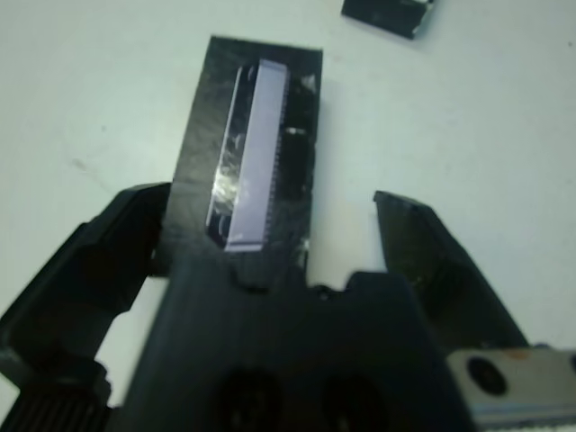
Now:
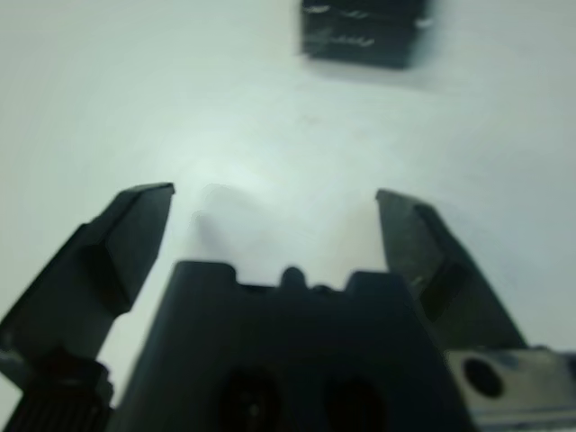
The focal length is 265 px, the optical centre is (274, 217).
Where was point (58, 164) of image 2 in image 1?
[146, 40]
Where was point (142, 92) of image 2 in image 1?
[234, 17]
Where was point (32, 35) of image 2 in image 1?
out of view
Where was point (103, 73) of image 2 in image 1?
out of view
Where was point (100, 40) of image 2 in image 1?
out of view
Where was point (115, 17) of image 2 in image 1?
out of view
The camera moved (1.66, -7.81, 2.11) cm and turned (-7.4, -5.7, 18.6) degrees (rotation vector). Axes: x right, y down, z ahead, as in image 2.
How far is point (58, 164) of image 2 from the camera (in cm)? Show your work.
Match in image 1: (146, 40)
Lens distortion: small
With the camera's turn undone = (146, 40) rotated by (7.4, 5.7, -18.6) degrees = (111, 48)
Shift in y = 48 − 164 = -116 px
Pixels from centre = 48 − 217 = -169 px
Depth = (focal length × move down − pixels from centre × move ahead) / shift = (265 × (-7.81) − (-169) × 2.11) / (-116) = (-2069.65 − (-356.59)) / (-116) = -1713.06 / (-116) = 14.8 cm
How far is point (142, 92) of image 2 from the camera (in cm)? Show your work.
Match in image 1: (234, 17)
Lens distortion: small
With the camera's turn undone = (234, 17) rotated by (7.4, 5.7, -18.6) degrees = (185, -14)
Shift in y = -14 − 92 = -106 px
Pixels from centre = -14 − 217 = -231 px
Depth = (focal length × move down − pixels from centre × move ahead) / shift = (265 × (-7.81) − (-231) × 2.11) / (-106) = (-2069.65 − (-487.41)) / (-106) = -1582.24 / (-106) = 14.9 cm
